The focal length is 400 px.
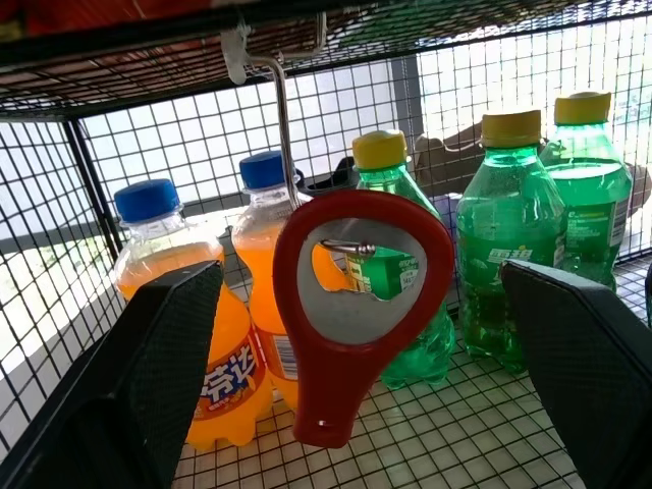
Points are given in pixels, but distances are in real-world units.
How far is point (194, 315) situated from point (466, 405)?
8.12 inches

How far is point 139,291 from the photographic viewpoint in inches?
3.02

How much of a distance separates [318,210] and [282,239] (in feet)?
0.043

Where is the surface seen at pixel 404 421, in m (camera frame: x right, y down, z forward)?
(0.046, 0.104, 0.236)

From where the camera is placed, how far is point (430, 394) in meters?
0.252

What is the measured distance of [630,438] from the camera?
0.060 meters

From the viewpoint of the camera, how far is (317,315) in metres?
0.119

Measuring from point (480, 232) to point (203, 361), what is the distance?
0.617ft

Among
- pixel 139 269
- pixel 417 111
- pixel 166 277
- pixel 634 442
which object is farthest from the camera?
pixel 417 111

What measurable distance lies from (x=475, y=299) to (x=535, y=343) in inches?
6.84

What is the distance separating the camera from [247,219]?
225 mm

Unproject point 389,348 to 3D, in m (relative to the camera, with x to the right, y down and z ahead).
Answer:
(0.018, 0.030, 0.119)

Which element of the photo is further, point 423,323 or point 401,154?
point 401,154

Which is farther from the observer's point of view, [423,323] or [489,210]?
[489,210]

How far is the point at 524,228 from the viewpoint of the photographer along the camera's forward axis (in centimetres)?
22.3

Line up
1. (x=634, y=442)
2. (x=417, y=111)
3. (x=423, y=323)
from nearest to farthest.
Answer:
(x=634, y=442)
(x=423, y=323)
(x=417, y=111)

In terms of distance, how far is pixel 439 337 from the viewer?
9.83 inches

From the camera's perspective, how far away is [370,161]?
223 millimetres

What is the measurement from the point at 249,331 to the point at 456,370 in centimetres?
14.0

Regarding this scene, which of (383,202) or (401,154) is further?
(401,154)

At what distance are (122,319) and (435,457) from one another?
194mm

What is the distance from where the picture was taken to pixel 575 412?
0.238ft

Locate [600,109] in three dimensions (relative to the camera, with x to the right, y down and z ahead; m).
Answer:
(0.165, -0.082, 0.241)
